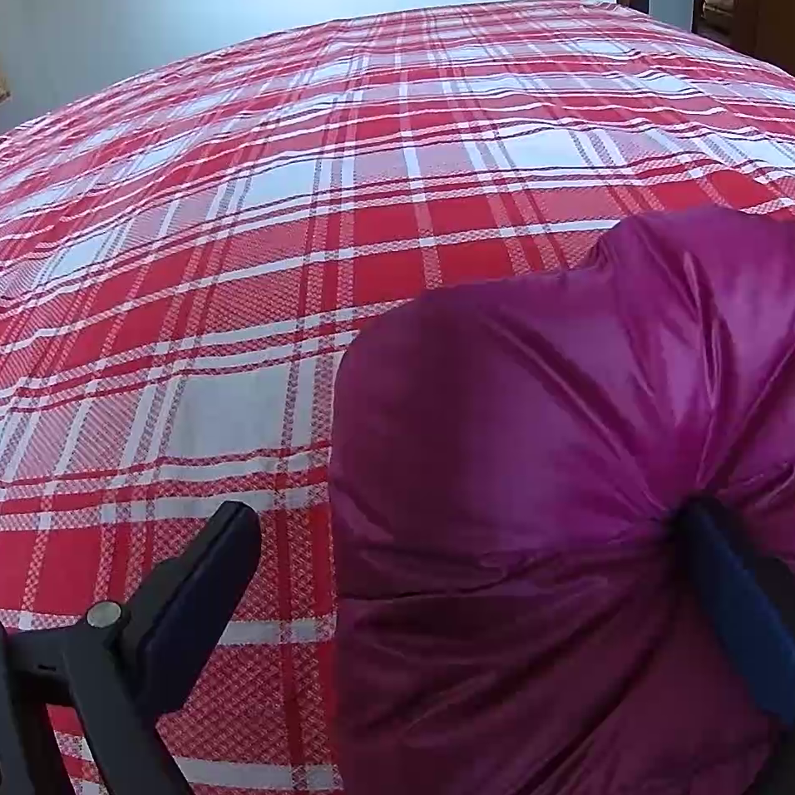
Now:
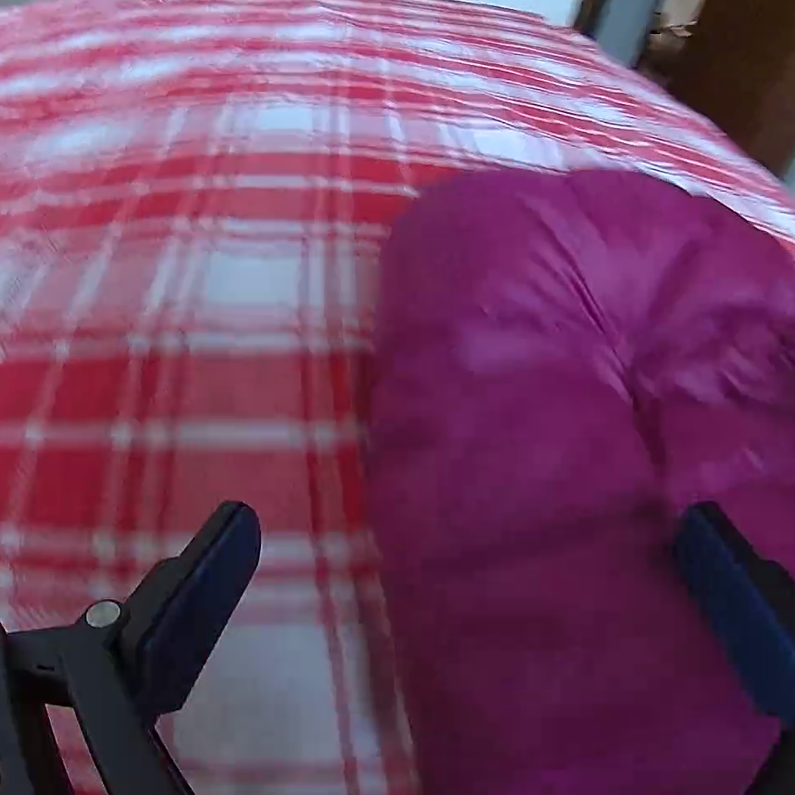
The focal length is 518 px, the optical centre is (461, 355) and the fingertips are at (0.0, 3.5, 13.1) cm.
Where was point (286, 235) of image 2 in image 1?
[273, 339]
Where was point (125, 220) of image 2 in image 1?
[112, 345]
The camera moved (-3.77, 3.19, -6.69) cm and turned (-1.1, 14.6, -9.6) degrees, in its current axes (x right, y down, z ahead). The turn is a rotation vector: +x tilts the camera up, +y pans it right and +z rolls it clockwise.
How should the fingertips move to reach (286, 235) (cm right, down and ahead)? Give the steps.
Match in image 1: (273, 339)
Lens distortion: small
Without the rotation = (273, 339) rotated by (1.1, -14.6, 9.6) degrees = (112, 278)
Disparity in x = 112 - 286 = -174 px
Pixels from centre = 112 - 461 = -349 px
Depth = (focal length × move right - pixels from centre × move ahead) / disparity = (518 × (-3.77) - (-349) × (-6.69)) / (-174) = (-1952.86 - 2334.81) / (-174) = -4287.67 / (-174) = 24.6 cm
Right of the camera ≈ -8.8 cm
Down from the camera ≈ -6.0 cm
From the fingertips = (right, down, depth) - fingertips = (-8.8, -6.0, 24.6) - (0.0, 3.5, 13.1) = (-8.8, -9.5, 11.5) cm
Would the fingertips close on that exact spot? no
